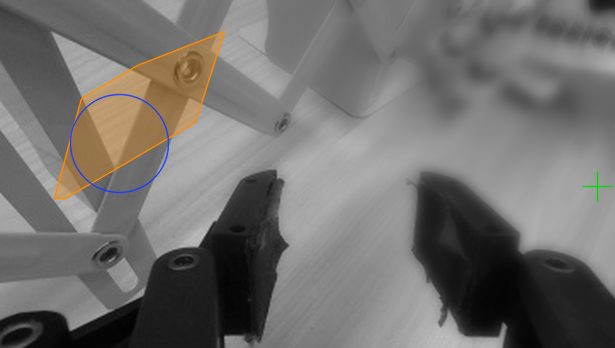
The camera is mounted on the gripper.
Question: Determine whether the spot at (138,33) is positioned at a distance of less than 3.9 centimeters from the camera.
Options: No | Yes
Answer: No

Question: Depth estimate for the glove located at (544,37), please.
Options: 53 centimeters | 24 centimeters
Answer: 24 centimeters

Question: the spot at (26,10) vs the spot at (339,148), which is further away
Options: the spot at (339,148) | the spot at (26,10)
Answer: the spot at (339,148)

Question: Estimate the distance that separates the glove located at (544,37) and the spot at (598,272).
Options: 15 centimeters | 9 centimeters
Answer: 15 centimeters

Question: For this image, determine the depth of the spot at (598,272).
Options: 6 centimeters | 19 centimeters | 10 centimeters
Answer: 19 centimeters

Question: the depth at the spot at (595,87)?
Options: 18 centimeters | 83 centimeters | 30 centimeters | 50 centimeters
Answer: 30 centimeters

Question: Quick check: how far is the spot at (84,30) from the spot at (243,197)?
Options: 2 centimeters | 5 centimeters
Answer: 5 centimeters

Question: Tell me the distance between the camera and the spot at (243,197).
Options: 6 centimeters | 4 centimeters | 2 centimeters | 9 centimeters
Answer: 9 centimeters

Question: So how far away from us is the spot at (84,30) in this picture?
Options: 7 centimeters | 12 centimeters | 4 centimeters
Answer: 7 centimeters

